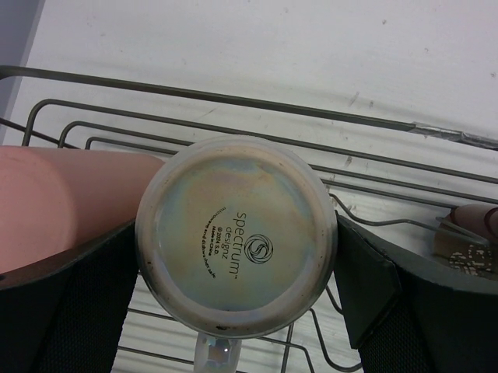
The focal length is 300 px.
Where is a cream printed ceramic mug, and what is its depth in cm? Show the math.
Position in the image: (236, 228)
Endpoints: (188, 148), (284, 325)
Size in pixels = √((284 - 188)² + (325 - 148)²) = 201 px
Physical size ≈ 8.3 cm
Distance = focal length × physical size / size in pixels = 300 × 8.3 / 201 = 12.4 cm
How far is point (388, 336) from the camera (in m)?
0.090
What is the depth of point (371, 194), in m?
0.263
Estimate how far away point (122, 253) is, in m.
0.124
